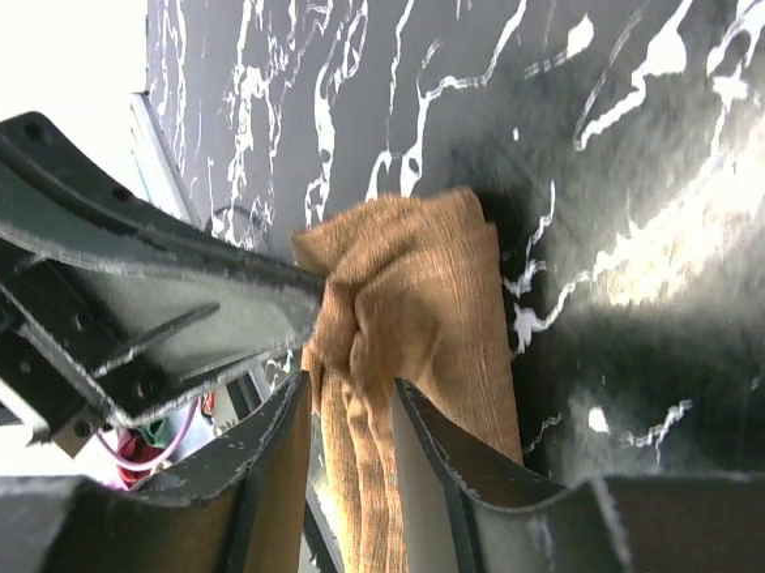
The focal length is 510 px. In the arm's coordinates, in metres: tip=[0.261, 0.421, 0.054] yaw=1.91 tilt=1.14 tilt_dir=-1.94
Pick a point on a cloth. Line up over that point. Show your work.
Cloth: at (413, 307)
Where the gripper would land: (361, 382)
Error right in the image ≈ 0.007 m
Error up in the image ≈ 0.022 m
Image right, in the arm's axes = (cos(yaw), sin(yaw)) = (cos(1.91), sin(1.91)) = (-0.333, 0.943)
Image up, in the arm's axes = (-sin(yaw), cos(yaw)) = (-0.943, -0.333)
Move = error right × image right + error up × image up = 0.007 × (-0.333, 0.943) + 0.022 × (-0.943, -0.333) = (-0.023, -0.001) m
Target = tip + move = (0.261, 0.421) + (-0.023, -0.001) = (0.238, 0.420) m
Distance to move = √((-0.023)² + (-0.001)²) = 0.023 m
Lined up already (within 0.02 m)? 0.023 ≥ 0.02, so no
